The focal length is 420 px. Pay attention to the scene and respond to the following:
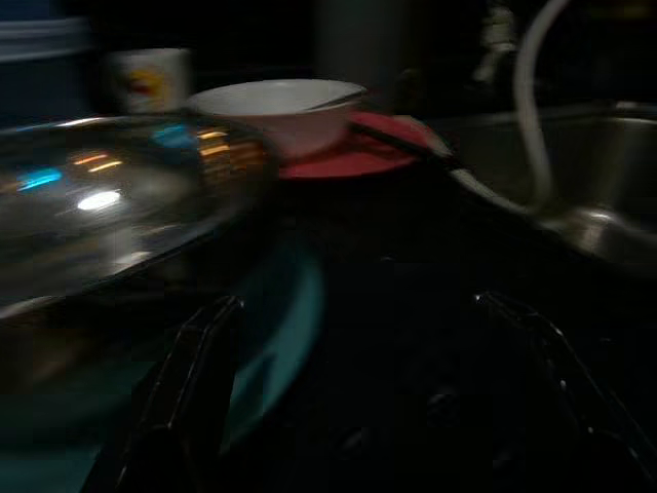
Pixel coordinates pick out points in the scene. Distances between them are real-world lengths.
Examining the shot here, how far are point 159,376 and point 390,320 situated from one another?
131 mm

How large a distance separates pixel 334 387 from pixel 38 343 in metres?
0.101

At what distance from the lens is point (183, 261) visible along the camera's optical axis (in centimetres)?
10.7

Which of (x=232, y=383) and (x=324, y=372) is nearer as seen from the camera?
(x=232, y=383)

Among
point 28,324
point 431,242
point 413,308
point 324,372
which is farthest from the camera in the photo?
point 431,242

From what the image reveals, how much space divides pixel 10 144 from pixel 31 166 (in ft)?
0.051

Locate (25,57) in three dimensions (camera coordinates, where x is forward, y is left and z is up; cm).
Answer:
(31.1, 23.5, 14.0)

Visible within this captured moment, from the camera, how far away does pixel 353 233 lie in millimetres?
262

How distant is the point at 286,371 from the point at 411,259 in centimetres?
10.8

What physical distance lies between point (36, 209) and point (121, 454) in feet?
0.518

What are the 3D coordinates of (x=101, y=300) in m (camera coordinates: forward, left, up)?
(0.095, 0.054, -0.014)

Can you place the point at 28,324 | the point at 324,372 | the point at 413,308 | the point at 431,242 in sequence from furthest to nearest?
the point at 431,242 → the point at 413,308 → the point at 324,372 → the point at 28,324

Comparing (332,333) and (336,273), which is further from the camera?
(336,273)

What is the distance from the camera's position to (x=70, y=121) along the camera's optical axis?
0.657ft

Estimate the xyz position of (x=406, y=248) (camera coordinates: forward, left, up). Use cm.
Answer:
(24.7, -4.3, -0.3)

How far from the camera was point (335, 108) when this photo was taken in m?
0.333

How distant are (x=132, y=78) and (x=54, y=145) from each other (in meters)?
0.291

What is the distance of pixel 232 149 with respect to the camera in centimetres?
18.7

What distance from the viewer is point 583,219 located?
685 mm

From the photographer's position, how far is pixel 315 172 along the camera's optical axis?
326mm

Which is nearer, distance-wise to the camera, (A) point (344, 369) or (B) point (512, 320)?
(B) point (512, 320)

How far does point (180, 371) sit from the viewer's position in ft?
0.249

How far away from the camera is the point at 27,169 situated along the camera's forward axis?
0.600ft
